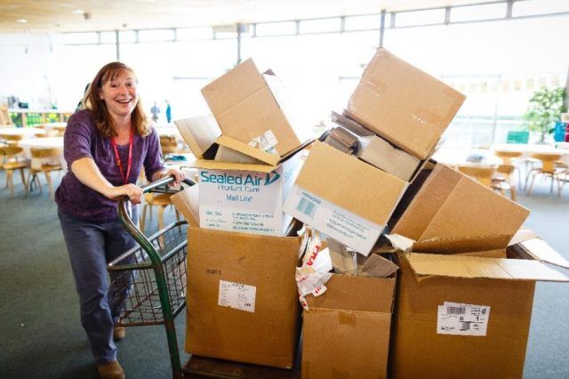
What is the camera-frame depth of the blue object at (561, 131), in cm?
635.2
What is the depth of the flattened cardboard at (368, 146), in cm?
128.9
